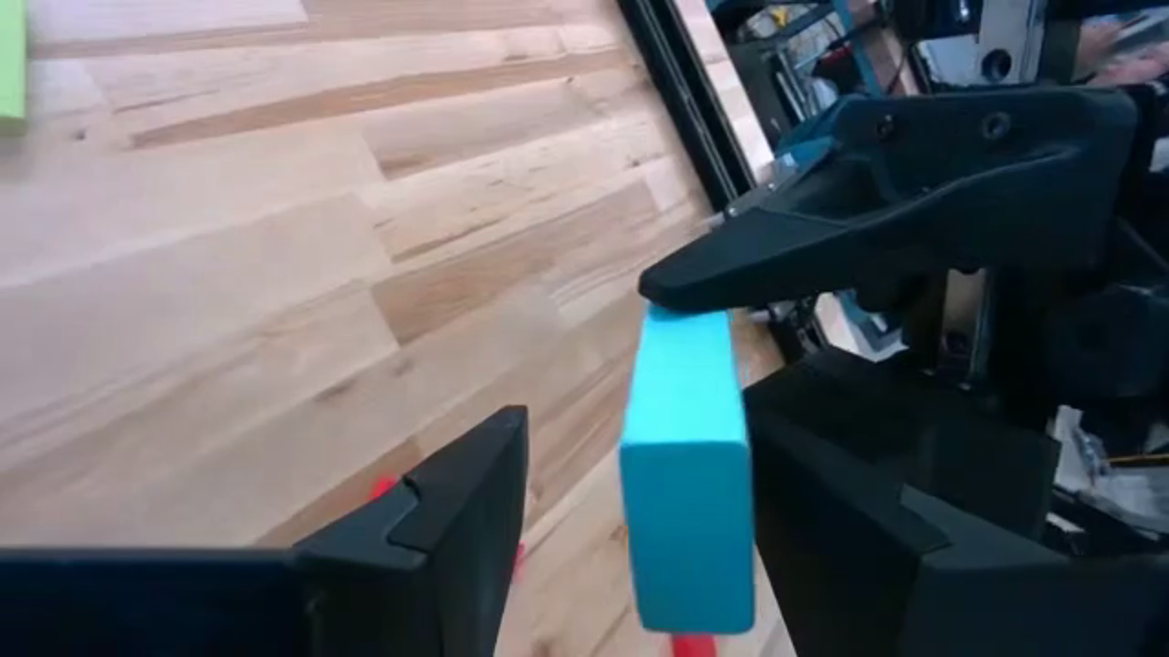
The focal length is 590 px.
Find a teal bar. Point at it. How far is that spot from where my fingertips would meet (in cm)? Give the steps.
Where the fingertips would meet: at (643, 437), depth: about 11.0 cm
Teal bar: at (689, 469), depth: about 8.0 cm
Forward = object depth - fingertip depth = 8.0 - 11.0 = -3.0 cm
Right of the fingertips: about 0.4 cm
Down from the fingertips: about -0.1 cm
Total distance = sqrt(forward^2 + right^2 + down^2) = sqrt((-3.0)^2 + 0.4^2 + (-0.1)^2) = 3.0 cm
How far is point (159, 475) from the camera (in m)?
0.24
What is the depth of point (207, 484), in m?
0.25
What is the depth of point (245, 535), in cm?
25.5
